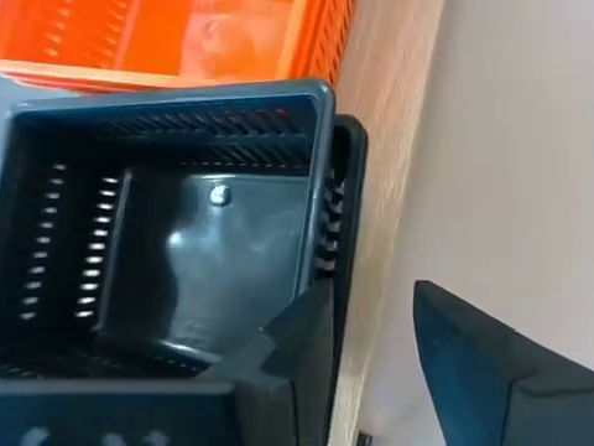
Question: Which side edge of the image is the black basket seen at x=102, y=304 close to, right or left? Answer in JSON.
Answer: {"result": "left"}

Question: If the black basket seen at x=102, y=304 had to be moved to sit on the centre marker, should it go left or right? Answer in JSON.
Answer: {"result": "right"}

